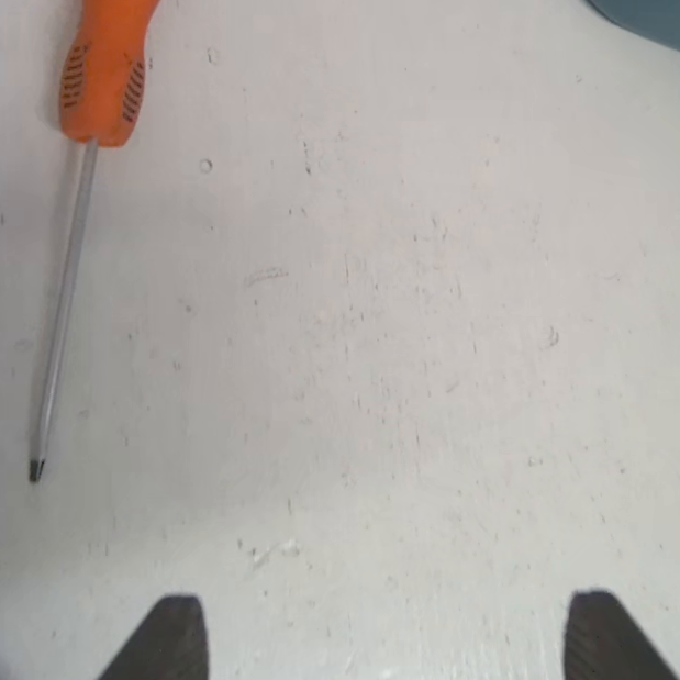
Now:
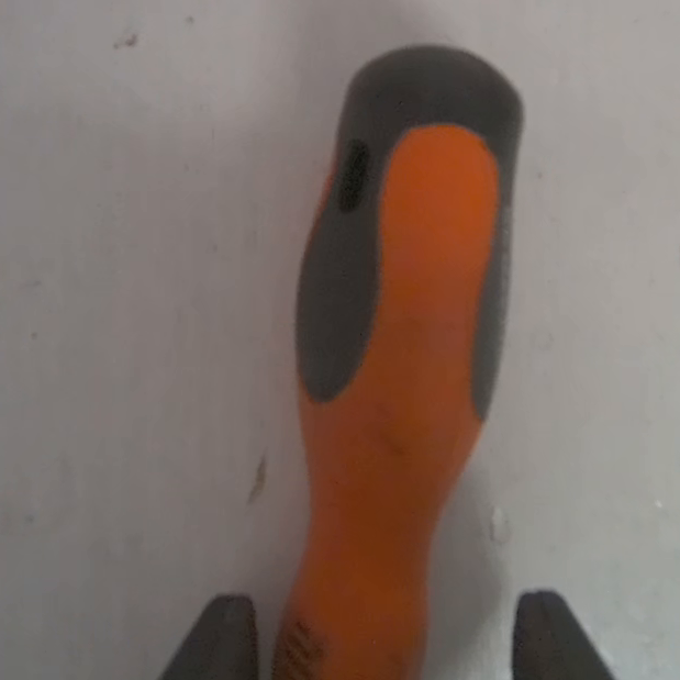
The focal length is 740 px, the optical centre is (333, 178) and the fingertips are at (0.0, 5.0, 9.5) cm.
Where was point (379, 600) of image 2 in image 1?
[118, 24]
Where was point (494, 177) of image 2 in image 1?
out of view
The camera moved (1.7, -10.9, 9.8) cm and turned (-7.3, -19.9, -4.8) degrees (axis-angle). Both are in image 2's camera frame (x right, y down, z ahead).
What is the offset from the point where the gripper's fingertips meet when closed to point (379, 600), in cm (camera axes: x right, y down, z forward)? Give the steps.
Same point in image 1: (118, 24)
Lens distortion: small, but non-square pixels can throw off triangulation
Depth ≈ 8.1 cm
Right of the camera ≈ 0.5 cm
Down from the camera ≈ 4.3 cm
From the fingertips = (right, down, depth) - fingertips = (0.5, 4.3, 8.1) - (0.0, 5.0, 9.5) = (0.5, -0.7, -1.4) cm
Between the fingers? maybe
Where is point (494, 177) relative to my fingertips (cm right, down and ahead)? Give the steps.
Same point in image 1: out of view, so can't triangulate
Depth ≈ 8.3 cm
Right of the camera = (x - centre x) × depth / focal length = (494 - 333) × 8.3 / 740 = 1.8 cm
Down from the camera = (y - centre y) × depth / focal length = (177 - 178) × 8.3 / 740 = 0.0 cm
From the fingertips = (right, down, depth) - fingertips = (1.8, 0.0, 8.3) - (0.0, 5.0, 9.5) = (1.8, -5.0, -1.2) cm
Between the fingers? no
